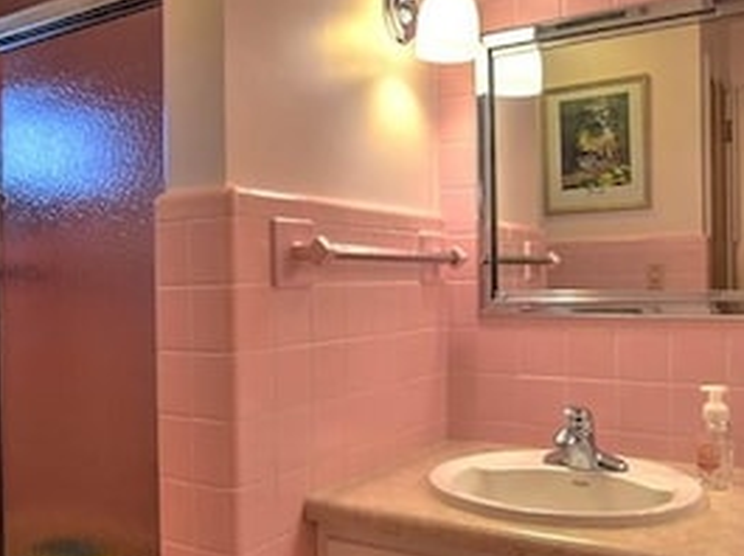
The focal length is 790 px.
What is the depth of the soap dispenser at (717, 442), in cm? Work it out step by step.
Opposite edges: (715, 383), (715, 489)
Physical size: about 19.0 cm
Apparent size = 489 - 383 = 106 px
Depth = focal length * physical size / apparent size = 790 * 19.0 / 106 = 141.6 cm
